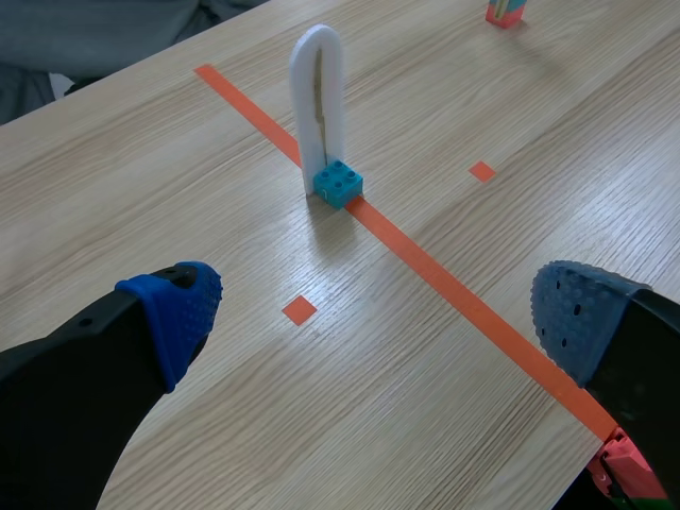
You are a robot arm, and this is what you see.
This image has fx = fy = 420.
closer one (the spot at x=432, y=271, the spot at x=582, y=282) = spot at x=582, y=282
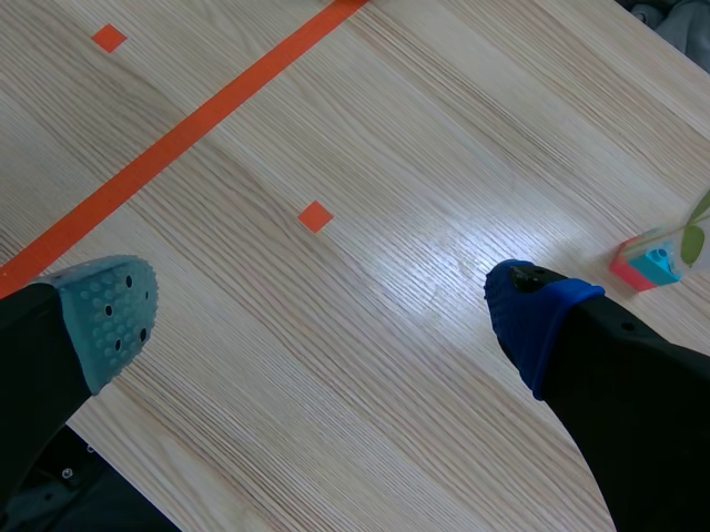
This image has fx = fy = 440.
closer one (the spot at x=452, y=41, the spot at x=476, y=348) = spot at x=476, y=348
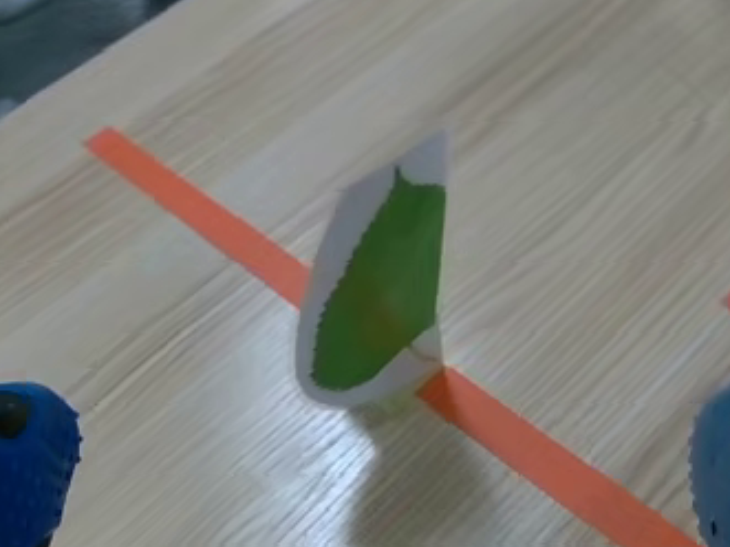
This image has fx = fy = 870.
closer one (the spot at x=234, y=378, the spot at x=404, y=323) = spot at x=404, y=323
